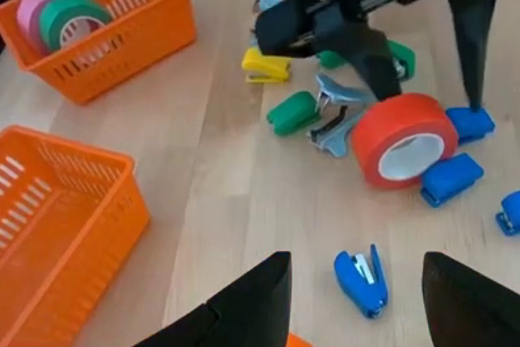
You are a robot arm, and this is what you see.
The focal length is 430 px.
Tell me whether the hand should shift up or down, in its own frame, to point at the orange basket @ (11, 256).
down
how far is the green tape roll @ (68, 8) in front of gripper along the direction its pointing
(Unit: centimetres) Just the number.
28.8
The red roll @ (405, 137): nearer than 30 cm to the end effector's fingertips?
Yes.
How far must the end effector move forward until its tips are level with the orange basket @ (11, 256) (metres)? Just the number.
0.167
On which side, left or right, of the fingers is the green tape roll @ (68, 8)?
left
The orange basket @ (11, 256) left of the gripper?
Yes.
